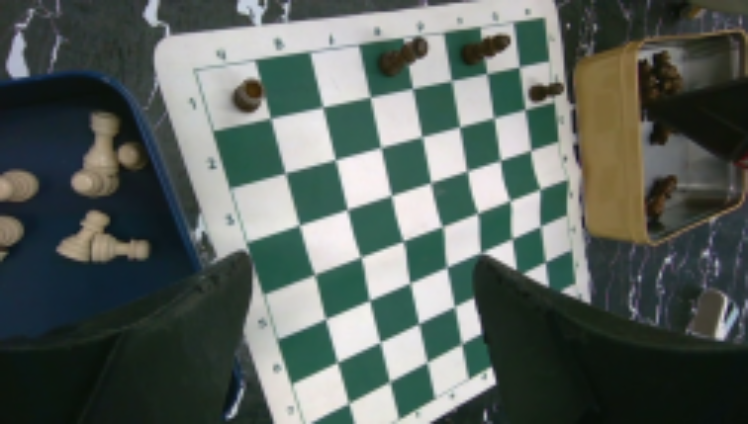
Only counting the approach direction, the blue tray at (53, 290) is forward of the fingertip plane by 2.0 cm.
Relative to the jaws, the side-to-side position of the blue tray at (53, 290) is 17.3 cm left.
